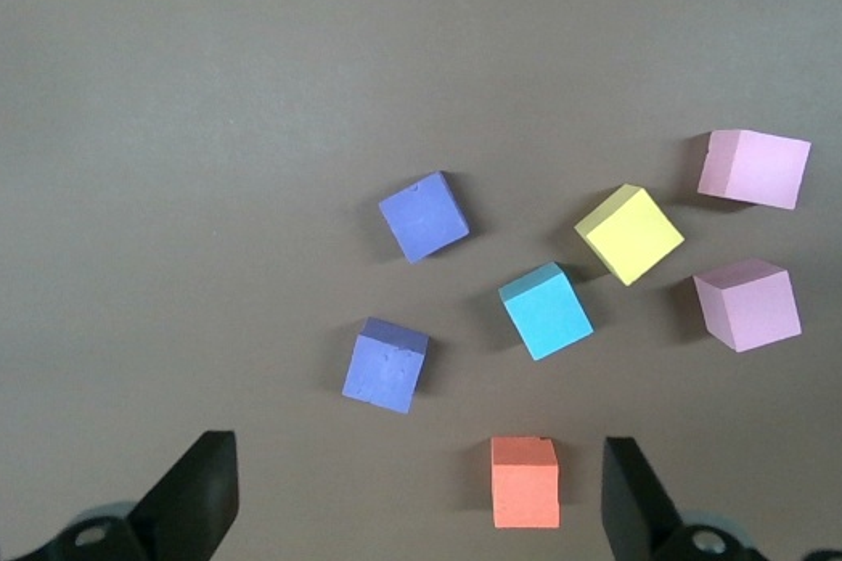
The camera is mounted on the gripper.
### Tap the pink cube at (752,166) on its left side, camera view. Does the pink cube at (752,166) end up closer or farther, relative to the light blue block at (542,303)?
farther

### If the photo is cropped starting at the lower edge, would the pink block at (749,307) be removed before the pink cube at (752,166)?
yes

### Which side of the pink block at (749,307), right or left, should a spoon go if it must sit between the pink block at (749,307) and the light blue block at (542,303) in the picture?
left

